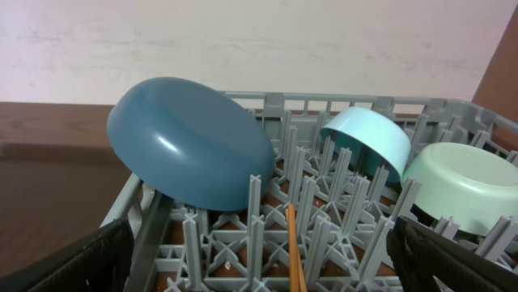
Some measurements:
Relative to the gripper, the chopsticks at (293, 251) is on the right.
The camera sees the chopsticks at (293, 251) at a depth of 253 millimeters.
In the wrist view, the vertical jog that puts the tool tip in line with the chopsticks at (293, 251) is 128 millimeters down.
